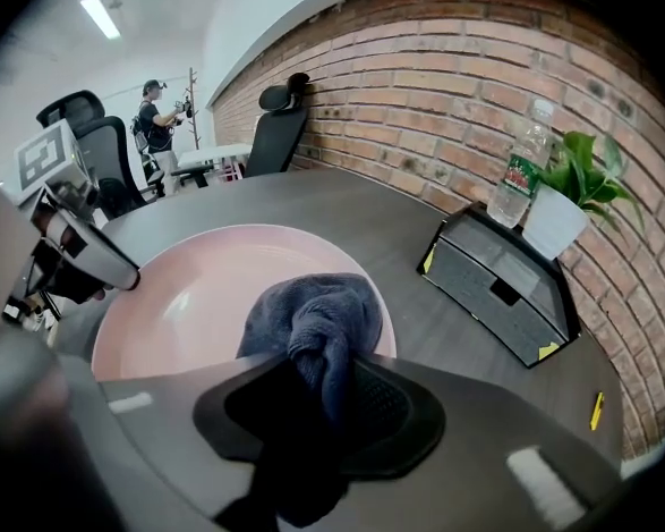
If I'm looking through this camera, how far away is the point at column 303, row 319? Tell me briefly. That's 10.0 cm.
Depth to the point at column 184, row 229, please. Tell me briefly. Approximately 23.3 cm.
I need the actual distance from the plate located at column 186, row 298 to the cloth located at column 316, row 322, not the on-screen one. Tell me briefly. Approximately 14.7 cm.
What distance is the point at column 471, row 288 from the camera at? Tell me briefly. I'd say 16.5 cm.
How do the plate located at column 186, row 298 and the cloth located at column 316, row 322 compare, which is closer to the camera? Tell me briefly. The nearer one is the cloth.
